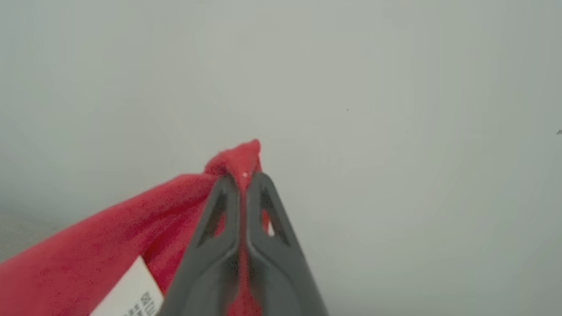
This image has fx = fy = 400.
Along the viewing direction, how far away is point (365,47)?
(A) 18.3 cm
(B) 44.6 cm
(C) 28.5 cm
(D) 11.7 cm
(B) 44.6 cm
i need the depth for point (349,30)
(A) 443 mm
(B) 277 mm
(A) 443 mm
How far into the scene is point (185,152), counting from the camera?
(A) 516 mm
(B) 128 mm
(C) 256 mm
(A) 516 mm
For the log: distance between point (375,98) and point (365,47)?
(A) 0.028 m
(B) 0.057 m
(B) 0.057 m
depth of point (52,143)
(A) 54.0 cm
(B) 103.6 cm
(A) 54.0 cm
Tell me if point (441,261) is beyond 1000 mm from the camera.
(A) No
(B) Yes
(A) No
